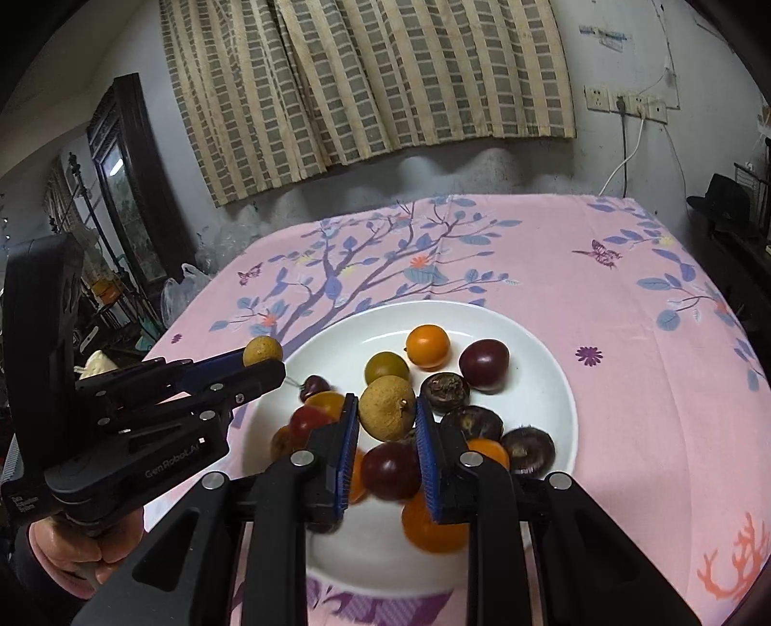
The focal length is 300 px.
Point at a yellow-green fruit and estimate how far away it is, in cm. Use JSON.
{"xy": [386, 364], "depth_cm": 23.5}
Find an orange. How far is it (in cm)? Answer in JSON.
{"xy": [427, 346], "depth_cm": 24.4}
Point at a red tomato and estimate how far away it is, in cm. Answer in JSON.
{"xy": [306, 418], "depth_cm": 18.8}
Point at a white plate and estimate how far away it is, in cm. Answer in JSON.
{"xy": [367, 557], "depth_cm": 14.9}
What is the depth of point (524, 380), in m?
0.22
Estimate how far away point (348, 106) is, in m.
0.69
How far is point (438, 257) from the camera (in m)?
0.40
